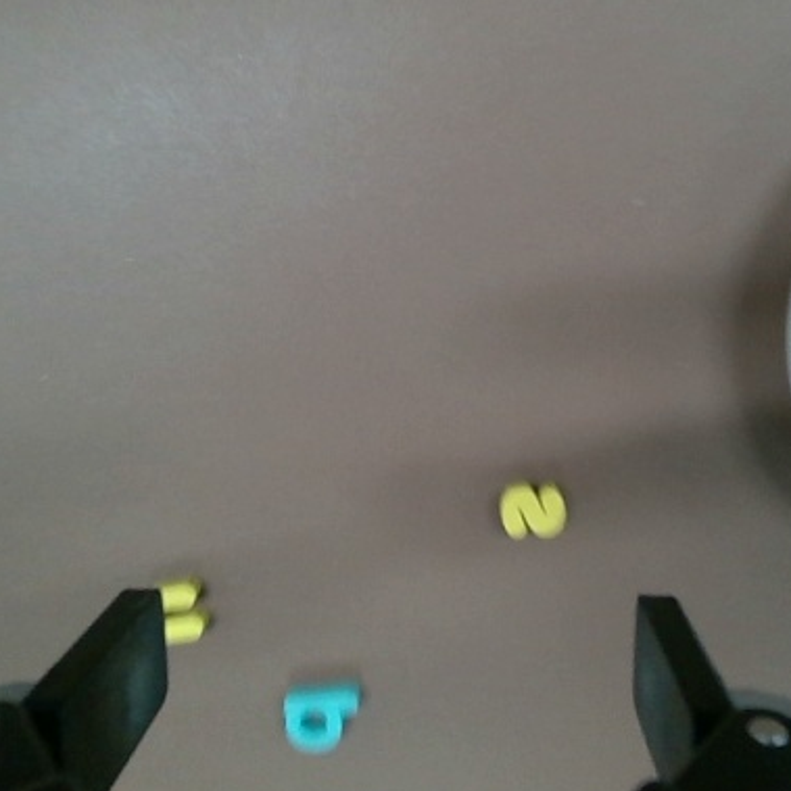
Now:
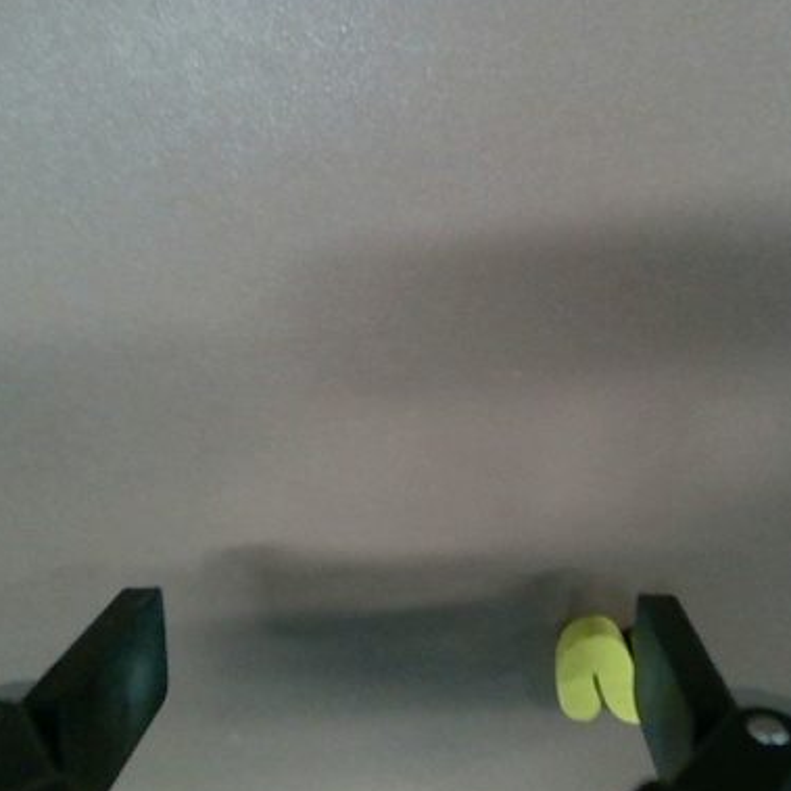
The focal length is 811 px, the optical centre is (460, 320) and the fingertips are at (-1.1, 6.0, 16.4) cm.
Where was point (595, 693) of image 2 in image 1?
[522, 521]
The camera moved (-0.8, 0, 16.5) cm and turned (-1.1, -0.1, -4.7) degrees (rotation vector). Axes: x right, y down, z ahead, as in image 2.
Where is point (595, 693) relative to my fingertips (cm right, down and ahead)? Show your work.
Same point in image 1: (522, 521)
Lens distortion: small
Corrected for the turn = (522, 521) rotated by (1.1, 0.1, 4.7) degrees = (507, 509)
Disparity in y = 509 - 693 = -184 px
Pixels from centre = 509 - 320 = 189 px
Depth = (focal length × move down - pixels from centre × move ahead) / disparity = (811 × 0 - 189 × 16.5) / (-184) = (0 - 3118.5) / (-184) = -3118.5 / (-184) = 16.9 cm
Right of the camera = (x - centre x) × depth / focal length = (595 - 460) × 16.9 / 811 = 2.8 cm
Down from the camera = (y - centre y) × depth / focal length = (693 - 320) × 16.9 / 811 = 7.8 cm
Offset = (right, down, depth) - fingertips = (2.8, 7.8, 16.9) - (-1.1, 6.0, 16.4) = (3.9, 1.8, 0.5) cm
Between the fingers? no
